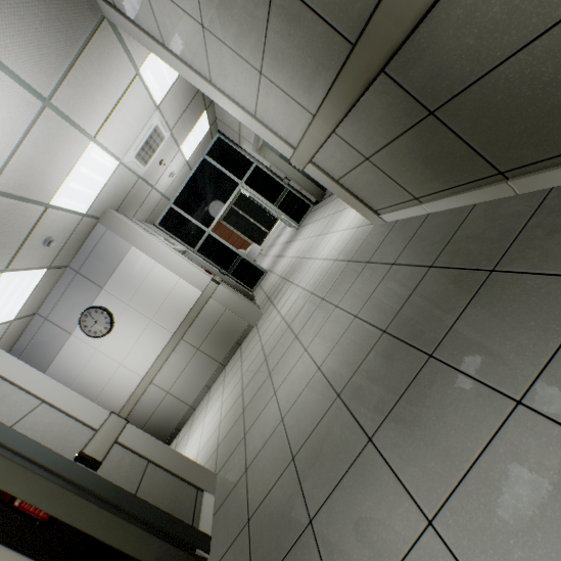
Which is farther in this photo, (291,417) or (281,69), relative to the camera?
(291,417)

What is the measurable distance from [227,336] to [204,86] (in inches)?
164

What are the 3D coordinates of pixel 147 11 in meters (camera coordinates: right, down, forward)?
(-1.04, -2.08, 2.57)

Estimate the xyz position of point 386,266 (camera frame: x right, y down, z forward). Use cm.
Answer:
(85, -11, 267)

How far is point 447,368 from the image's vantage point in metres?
1.46

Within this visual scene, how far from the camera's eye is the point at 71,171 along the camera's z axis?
4050 mm

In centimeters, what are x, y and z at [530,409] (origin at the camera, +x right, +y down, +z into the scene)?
(79, 41, 105)

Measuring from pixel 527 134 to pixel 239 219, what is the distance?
2137 centimetres

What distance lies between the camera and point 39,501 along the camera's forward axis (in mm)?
1995

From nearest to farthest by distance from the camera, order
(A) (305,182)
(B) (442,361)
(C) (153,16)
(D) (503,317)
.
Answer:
(D) (503,317) < (B) (442,361) < (C) (153,16) < (A) (305,182)

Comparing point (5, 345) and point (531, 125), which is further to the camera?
point (5, 345)

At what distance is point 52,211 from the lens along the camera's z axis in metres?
4.18

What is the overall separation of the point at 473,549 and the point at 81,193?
532 cm

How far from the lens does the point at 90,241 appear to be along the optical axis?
5.62 metres

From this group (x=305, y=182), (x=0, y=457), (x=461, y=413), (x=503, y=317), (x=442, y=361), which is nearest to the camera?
(x=461, y=413)

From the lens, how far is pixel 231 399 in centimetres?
429

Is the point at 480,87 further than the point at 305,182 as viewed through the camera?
No

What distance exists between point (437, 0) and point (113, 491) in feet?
10.2

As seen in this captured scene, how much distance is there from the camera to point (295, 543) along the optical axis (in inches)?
61.9

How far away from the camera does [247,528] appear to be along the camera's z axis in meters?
2.01

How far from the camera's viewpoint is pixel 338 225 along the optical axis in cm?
513

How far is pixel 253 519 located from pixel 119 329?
4716 mm

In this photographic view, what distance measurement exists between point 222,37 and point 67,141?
244 centimetres
